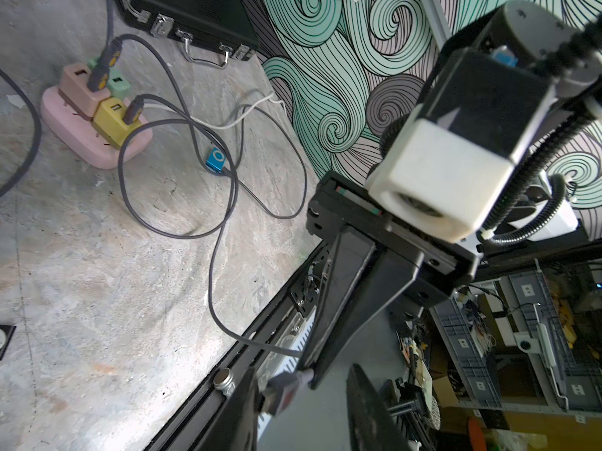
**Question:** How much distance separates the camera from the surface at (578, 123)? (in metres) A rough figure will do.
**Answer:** About 0.11 metres from the camera.

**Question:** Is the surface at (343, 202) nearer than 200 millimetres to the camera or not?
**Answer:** Yes

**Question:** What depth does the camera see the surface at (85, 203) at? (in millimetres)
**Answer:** Roughly 319 millimetres.

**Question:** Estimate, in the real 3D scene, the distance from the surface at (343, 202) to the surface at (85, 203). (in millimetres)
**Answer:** Close to 337 millimetres.

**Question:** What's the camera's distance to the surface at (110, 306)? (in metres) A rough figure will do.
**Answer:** The camera is 0.30 metres from the surface at (110, 306).

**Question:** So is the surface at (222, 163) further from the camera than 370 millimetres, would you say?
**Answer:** Yes

